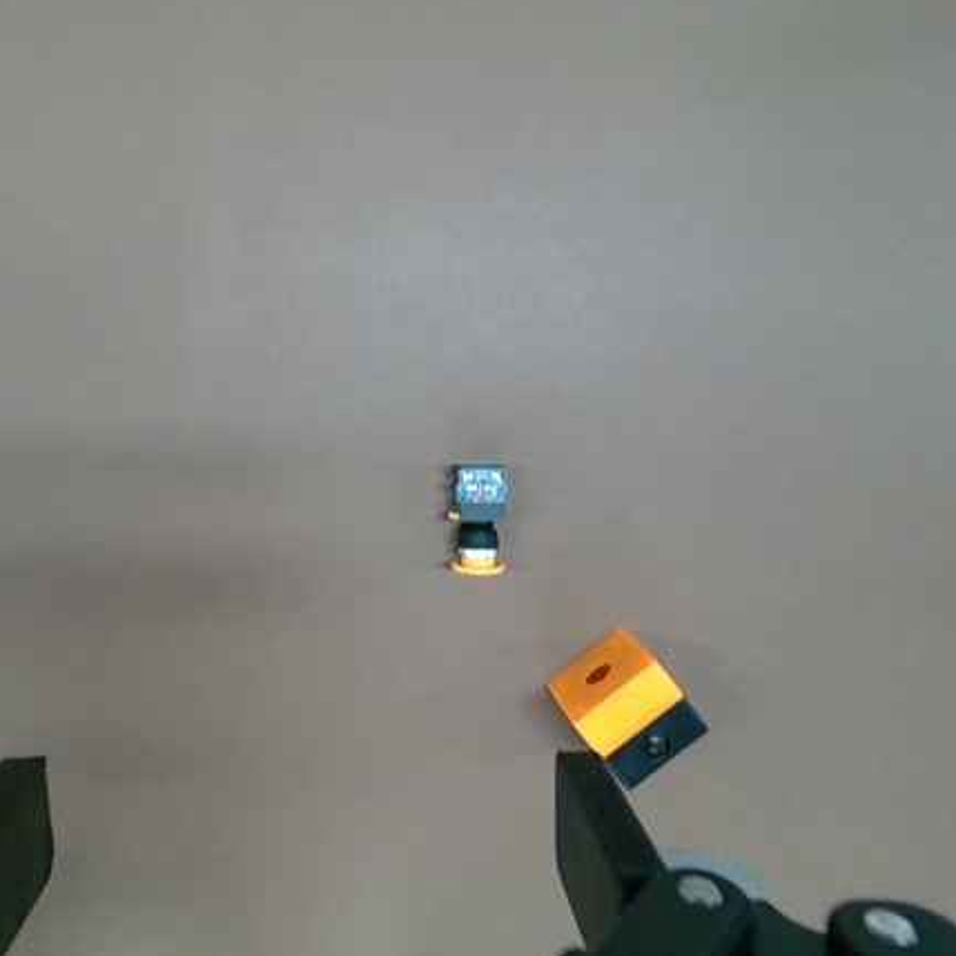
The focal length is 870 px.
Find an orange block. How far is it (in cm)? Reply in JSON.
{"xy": [613, 687], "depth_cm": 58.9}
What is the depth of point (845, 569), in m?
0.647
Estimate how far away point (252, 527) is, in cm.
62.8
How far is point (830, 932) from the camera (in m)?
0.101
